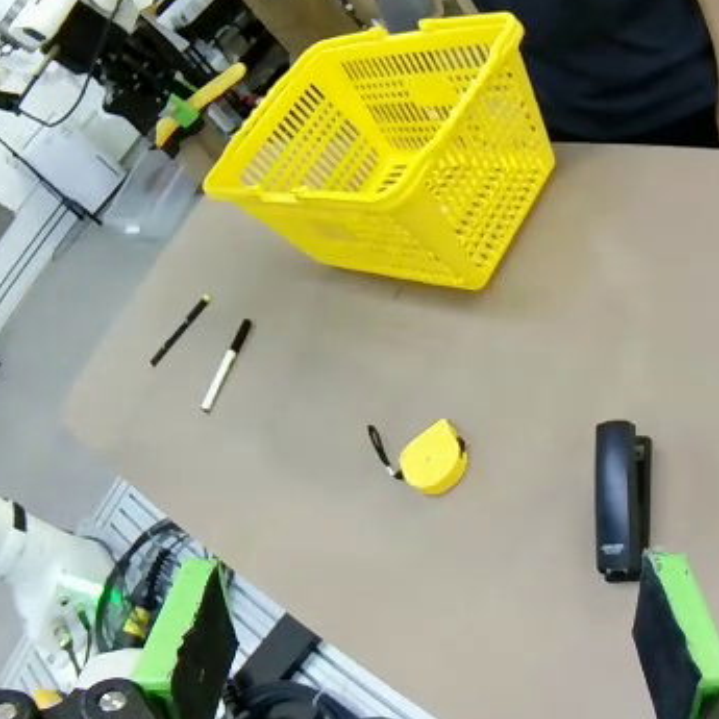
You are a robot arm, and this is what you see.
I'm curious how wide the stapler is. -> around 41 mm
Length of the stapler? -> around 118 mm
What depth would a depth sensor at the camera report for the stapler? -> around 527 mm
